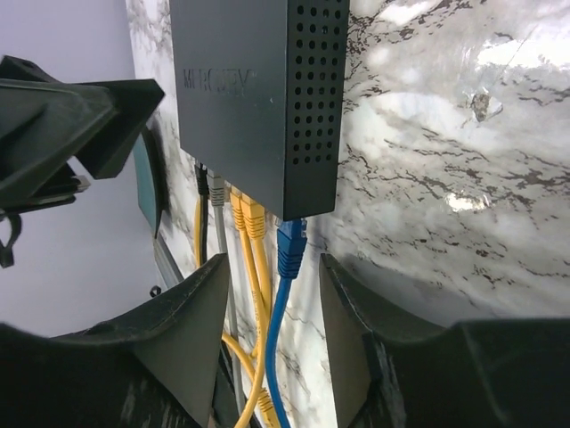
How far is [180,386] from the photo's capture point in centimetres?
8.0

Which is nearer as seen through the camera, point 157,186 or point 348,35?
point 348,35

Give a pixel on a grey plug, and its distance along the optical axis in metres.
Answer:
[217,193], 0.239 metres

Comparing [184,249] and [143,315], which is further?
[184,249]

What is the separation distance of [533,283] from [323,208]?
0.078 m

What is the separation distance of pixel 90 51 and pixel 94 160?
458 millimetres

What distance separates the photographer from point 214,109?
184 mm

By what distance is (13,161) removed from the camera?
17.9 centimetres

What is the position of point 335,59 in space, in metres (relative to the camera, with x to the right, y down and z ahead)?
(0.017, -0.056, 0.125)

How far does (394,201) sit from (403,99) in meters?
0.033

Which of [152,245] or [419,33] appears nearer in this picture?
[419,33]

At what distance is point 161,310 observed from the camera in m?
0.087

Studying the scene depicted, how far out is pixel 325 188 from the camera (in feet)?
0.465

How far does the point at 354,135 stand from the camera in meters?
0.129

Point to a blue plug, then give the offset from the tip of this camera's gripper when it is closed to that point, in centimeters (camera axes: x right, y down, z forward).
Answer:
[289,245], offset (0.7, -0.7, 0.3)

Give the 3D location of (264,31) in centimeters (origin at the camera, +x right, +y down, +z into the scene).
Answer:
(-0.8, -6.6, 12.4)

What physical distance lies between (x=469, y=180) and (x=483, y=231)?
0.014 metres

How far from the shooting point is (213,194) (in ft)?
0.786

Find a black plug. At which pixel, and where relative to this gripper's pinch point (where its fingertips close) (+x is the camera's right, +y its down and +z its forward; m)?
(202,184), offset (-0.057, -0.043, 0.112)

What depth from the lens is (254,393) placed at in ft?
0.716
